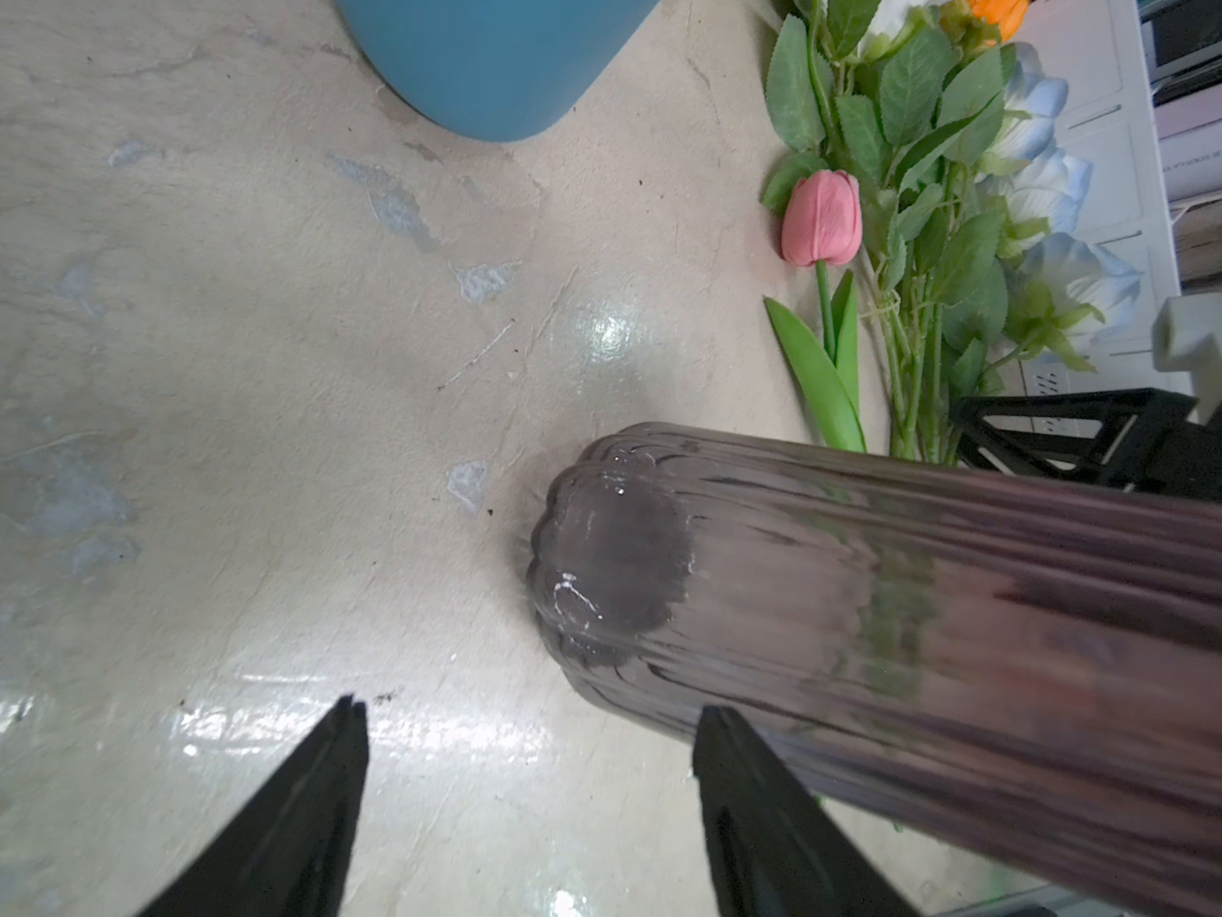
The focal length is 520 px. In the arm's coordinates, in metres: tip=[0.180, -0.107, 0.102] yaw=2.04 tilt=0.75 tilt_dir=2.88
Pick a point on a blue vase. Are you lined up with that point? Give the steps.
Blue vase: at (491, 54)
Going straight down, the gripper lands at: (394, 616)
Gap right in the image: about 0.014 m
Gap up in the image: about 0.156 m
Image right, in the arm's axes = (cos(yaw), sin(yaw)) = (cos(2.04), sin(2.04)) = (-0.452, 0.892)
Image up, in the arm's axes = (-sin(yaw), cos(yaw)) = (-0.892, -0.452)
Move = gap right * image right + gap up * image up = 0.014 * (-0.452, 0.892) + 0.156 * (-0.892, -0.452) = (-0.145, -0.058) m
Target = tip + move = (0.180, -0.107) + (-0.145, -0.058) = (0.035, -0.165) m
Distance to move = sqrt((-0.145)^2 + (-0.058)^2) = 0.156 m
Lined up (within 0.02 m)? 0.156 >= 0.02, so no
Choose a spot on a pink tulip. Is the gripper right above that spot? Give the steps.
Pink tulip: at (823, 217)
Going straight down, the gripper lands at: (394, 616)
Gap right in the image: about 0.201 m
Gap up in the image: about 0.160 m
Image right, in the arm's axes = (cos(yaw), sin(yaw)) = (cos(2.04), sin(2.04)) = (-0.452, 0.892)
Image up, in the arm's axes = (-sin(yaw), cos(yaw)) = (-0.892, -0.452)
Move = gap right * image right + gap up * image up = 0.201 * (-0.452, 0.892) + 0.160 * (-0.892, -0.452) = (-0.234, 0.107) m
Target = tip + move = (0.180, -0.107) + (-0.234, 0.107) = (-0.054, 0.000) m
Distance to move = sqrt((-0.234)^2 + 0.107^2) = 0.257 m
Lined up (within 0.02 m)? 0.257 >= 0.02, so no
